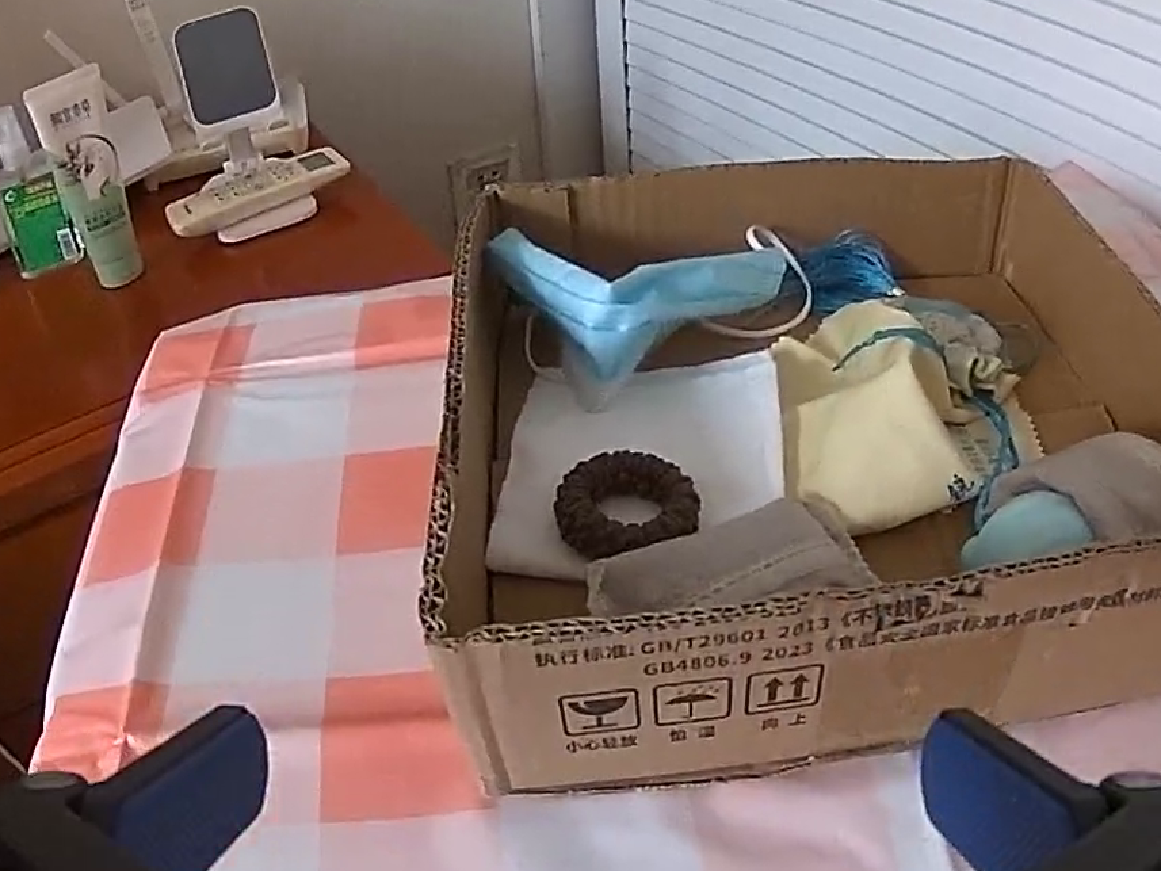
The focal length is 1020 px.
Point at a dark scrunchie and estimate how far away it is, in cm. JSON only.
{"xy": [627, 496], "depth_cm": 34.1}
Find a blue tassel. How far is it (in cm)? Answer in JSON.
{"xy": [844, 274], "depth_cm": 44.8}
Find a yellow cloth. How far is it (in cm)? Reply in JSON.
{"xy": [879, 413], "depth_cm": 33.5}
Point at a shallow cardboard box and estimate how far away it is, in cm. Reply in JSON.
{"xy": [822, 669], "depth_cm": 25.4}
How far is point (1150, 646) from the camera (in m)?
0.264
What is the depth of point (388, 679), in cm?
32.6
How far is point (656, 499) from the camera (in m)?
0.337
